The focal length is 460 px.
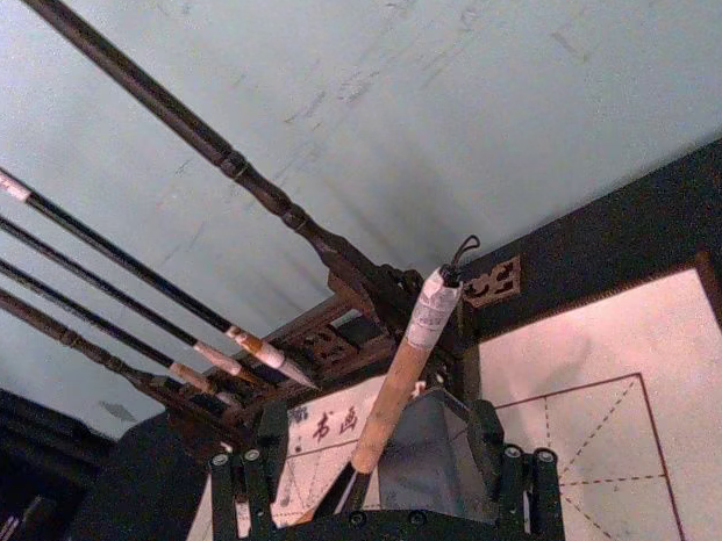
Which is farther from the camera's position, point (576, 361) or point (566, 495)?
point (576, 361)

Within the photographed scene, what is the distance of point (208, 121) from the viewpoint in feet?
1.129

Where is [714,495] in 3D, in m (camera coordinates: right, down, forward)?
(0.138, 0.088, 0.179)

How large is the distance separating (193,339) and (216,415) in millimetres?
123

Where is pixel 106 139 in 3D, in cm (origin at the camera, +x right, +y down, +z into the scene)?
(-21.0, -10.8, 37.4)

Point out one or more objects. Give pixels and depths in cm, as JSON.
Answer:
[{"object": "brush handle", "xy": [388, 398], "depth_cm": 20.5}]

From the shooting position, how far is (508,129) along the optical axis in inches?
12.09

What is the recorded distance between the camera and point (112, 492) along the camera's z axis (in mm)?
730

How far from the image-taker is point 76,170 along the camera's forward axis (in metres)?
0.406

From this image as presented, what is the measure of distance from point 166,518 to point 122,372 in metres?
0.250

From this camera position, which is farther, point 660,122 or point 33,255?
point 33,255

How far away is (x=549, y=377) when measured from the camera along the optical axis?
0.864 feet

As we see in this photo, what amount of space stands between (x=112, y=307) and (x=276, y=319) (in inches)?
8.73

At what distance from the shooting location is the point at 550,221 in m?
0.354

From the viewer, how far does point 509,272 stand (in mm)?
343

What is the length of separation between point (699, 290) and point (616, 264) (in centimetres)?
5.3

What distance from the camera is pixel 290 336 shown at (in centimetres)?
31.1
